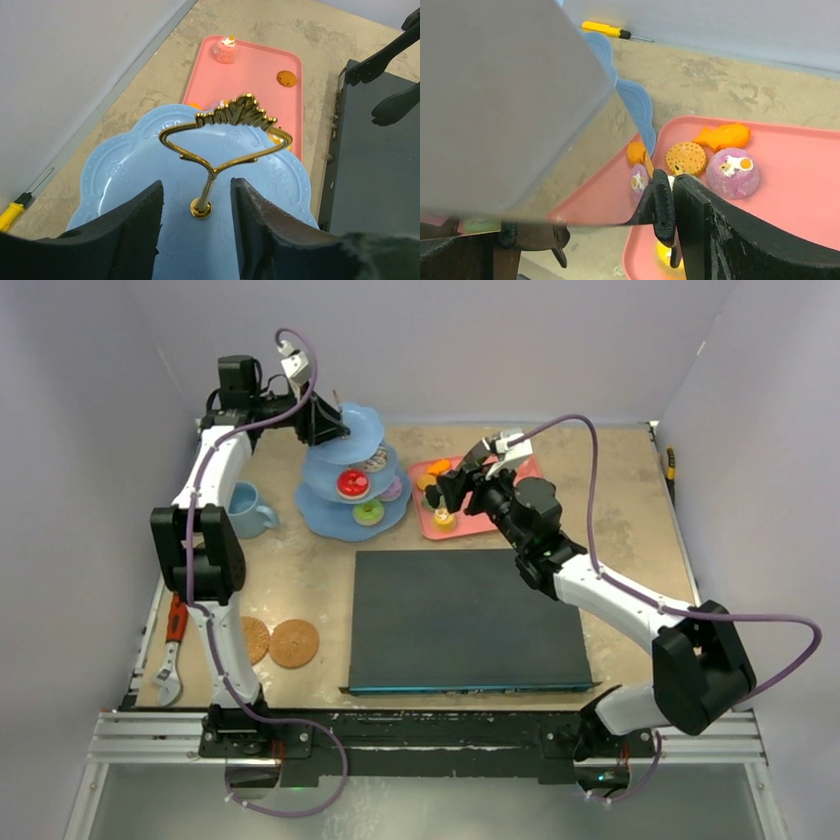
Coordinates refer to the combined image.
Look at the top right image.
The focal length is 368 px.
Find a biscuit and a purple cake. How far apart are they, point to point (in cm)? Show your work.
Biscuit: pixel (685, 158), depth ≈ 42.0 cm
Purple cake: pixel (732, 173), depth ≈ 37.3 cm
Difference across the image ≈ 4.0 cm
Depth difference = 42.0 - 37.3 = 4.7 cm
Straight-line distance = √(difference across the image² + depth difference²) = √(4.0² + 4.7²) = 6.2 cm
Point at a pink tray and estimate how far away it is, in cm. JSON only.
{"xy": [830, 213], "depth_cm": 36.0}
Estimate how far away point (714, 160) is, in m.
0.39
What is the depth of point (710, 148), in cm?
42.8
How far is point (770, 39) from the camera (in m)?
0.51
